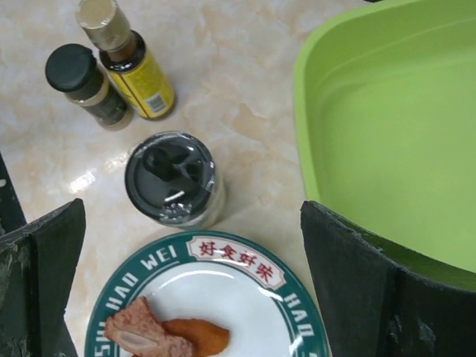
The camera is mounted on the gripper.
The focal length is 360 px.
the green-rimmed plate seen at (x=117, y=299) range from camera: 12.4 inches
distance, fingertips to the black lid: 3.4 inches
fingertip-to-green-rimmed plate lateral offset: left: 2.8 inches
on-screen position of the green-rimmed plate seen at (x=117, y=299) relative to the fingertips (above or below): below
